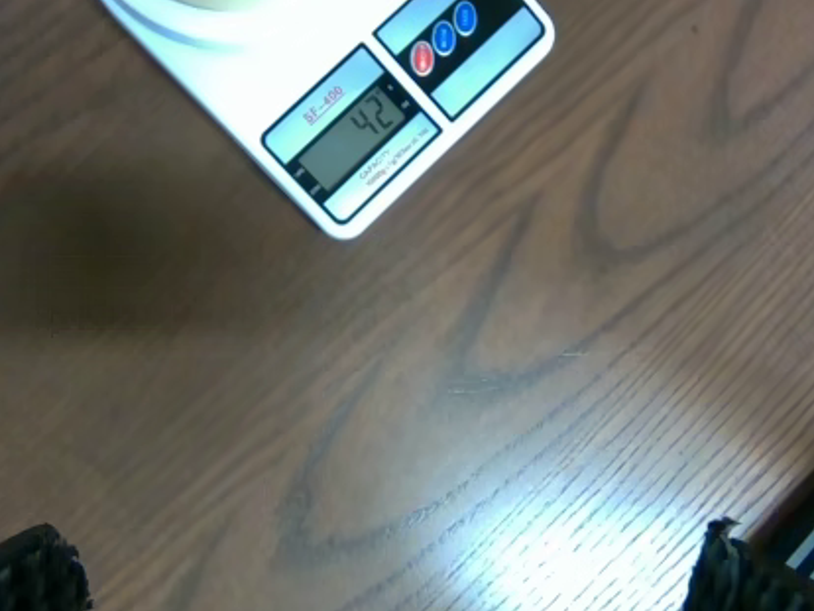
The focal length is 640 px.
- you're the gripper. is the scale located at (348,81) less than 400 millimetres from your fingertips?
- Yes
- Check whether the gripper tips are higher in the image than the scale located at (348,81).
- No
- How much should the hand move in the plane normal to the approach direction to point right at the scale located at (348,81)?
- 19 millimetres left and 54 millimetres up
